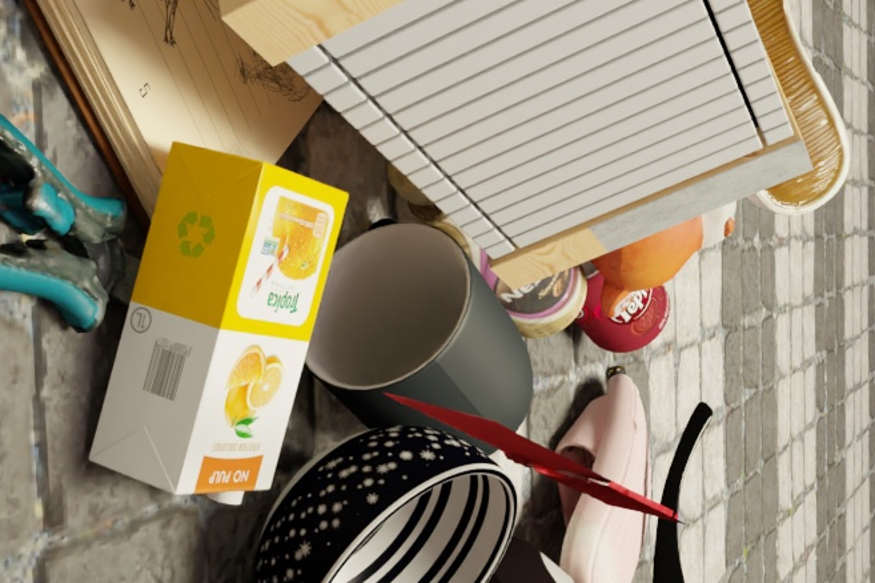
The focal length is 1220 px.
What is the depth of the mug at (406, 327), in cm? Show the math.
Edge pixels: (306, 358), (531, 358)
Actual size across the view: about 10.5 cm
Apparent size = 531 - 306 = 225 px
Distance = focal length * actual size / apparent size = 1220 * 10.5 / 225 = 56.9 cm
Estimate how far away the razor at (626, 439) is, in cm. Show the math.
Edge pixels: (625, 368), (625, 487)
Actual size across the view: about 9.1 cm
Apparent size = 487 - 368 = 119 px
Distance = focal length * actual size / apparent size = 1220 * 9.1 / 119 = 93.3 cm
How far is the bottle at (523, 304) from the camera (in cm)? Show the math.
Edge pixels: (387, 177), (586, 288)
Actual size across the view: about 12.2 cm
Apparent size = sqrt((586 - 387)^2 + (288 - 177)^2) = 228 px
Distance = focal length * actual size / apparent size = 1220 * 12.2 / 228 = 65.3 cm
